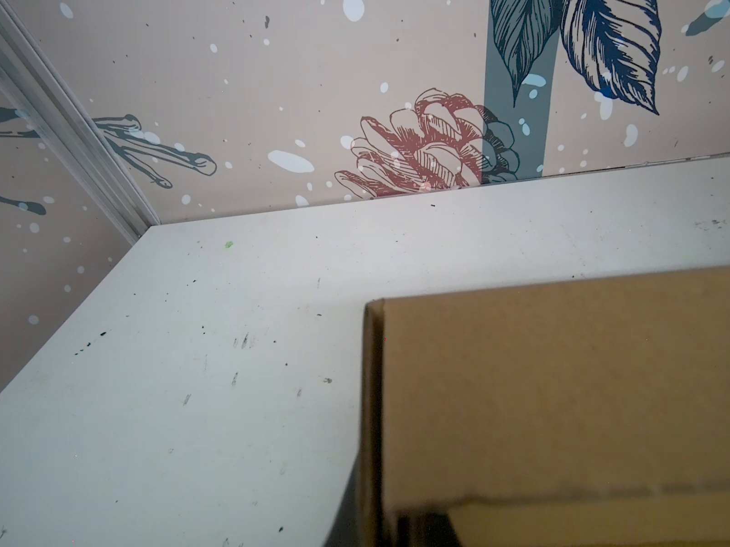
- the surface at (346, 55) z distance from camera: 37.4 cm
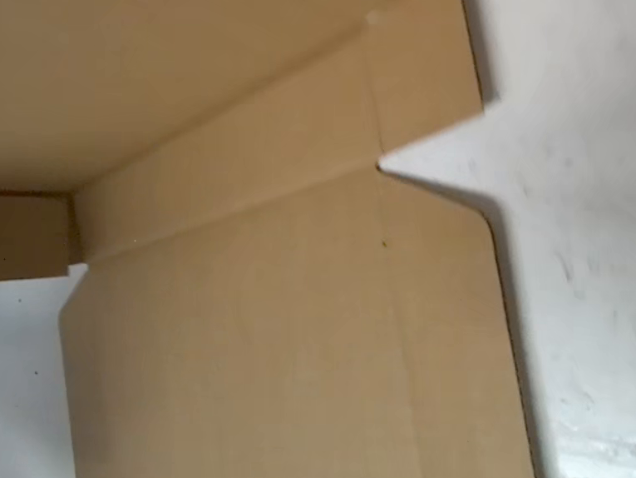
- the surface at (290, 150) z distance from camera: 23.0 cm
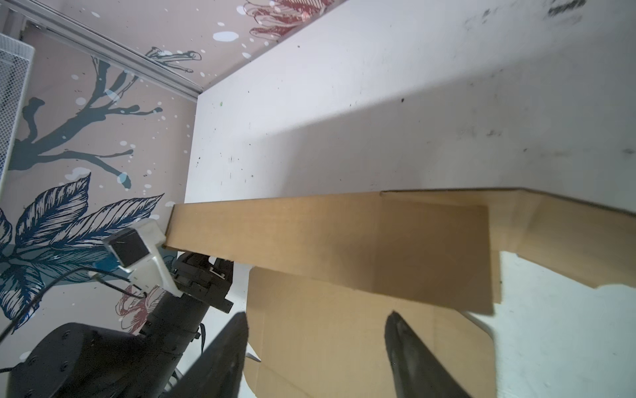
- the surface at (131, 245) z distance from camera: 23.8 cm
